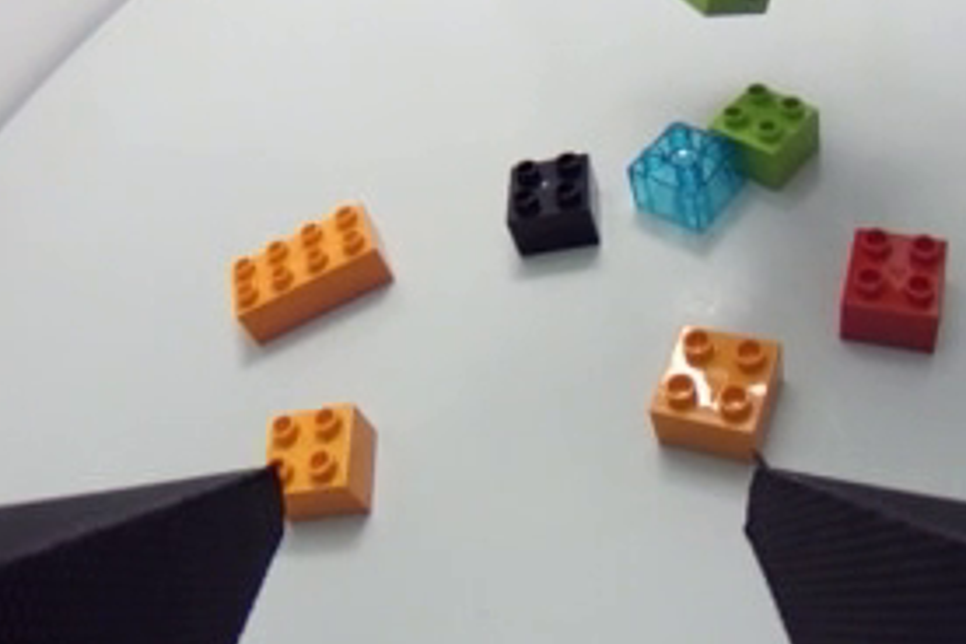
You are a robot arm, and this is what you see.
To shift the view from the small orange brick at (x=316, y=442) toward the green brick at (x=768, y=124), should the camera pan left or right? -> right
Suppose a robot must pull the small orange brick at (x=316, y=442), not push it, so it lines up with the image centre. Which side of the small orange brick at (x=316, y=442) should the gripper hold, left or right? -> right
For the shortest reach from an image edge to the green brick at (x=768, y=124), should the arm enter from the left or right edge? -> right
